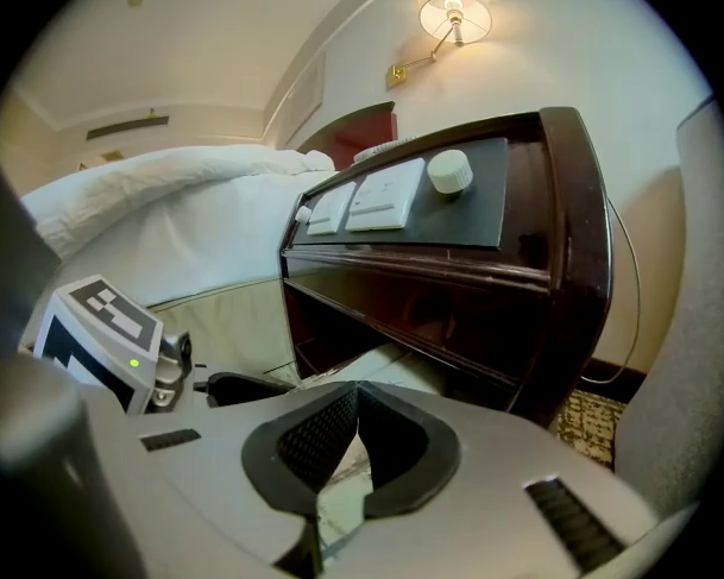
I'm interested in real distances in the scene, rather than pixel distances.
Measured point to point, the spot at pixel <351, 309> and the spot at pixel <266, 194> are 0.386 m apart.
In the comparison between the spot at pixel <249, 266> and the spot at pixel <347, 161>, the closer to the camera is the spot at pixel <249, 266>.
The image puts the spot at pixel <272, 178> at a depth of 0.395 m.
Comparing the spot at pixel <266, 194> and the spot at pixel <383, 226>, the more distant object is the spot at pixel <266, 194>.
